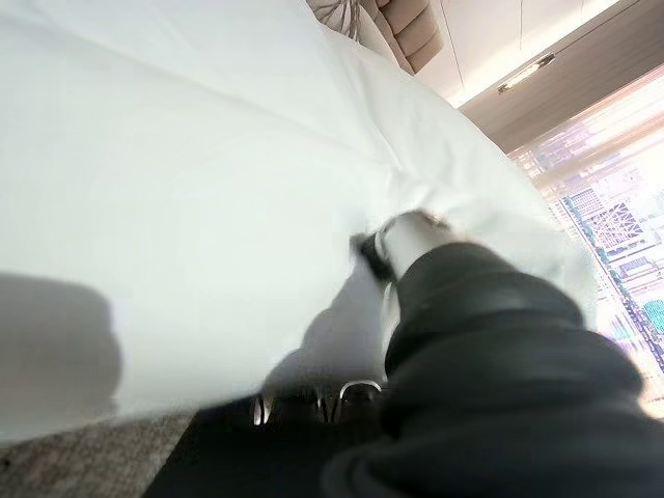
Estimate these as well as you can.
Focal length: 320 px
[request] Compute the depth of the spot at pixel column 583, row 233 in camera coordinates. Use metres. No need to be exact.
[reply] I'd estimate 1.60 metres.
